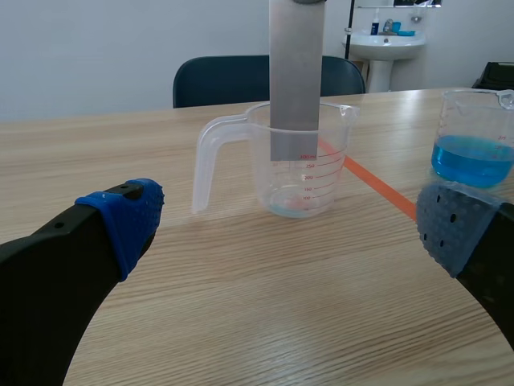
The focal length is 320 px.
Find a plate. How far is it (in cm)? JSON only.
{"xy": [296, 76], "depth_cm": 25.6}
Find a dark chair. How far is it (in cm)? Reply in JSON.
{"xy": [255, 76], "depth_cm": 71.8}
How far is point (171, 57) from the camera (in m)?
1.10
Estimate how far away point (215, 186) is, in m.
0.33
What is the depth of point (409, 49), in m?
1.71
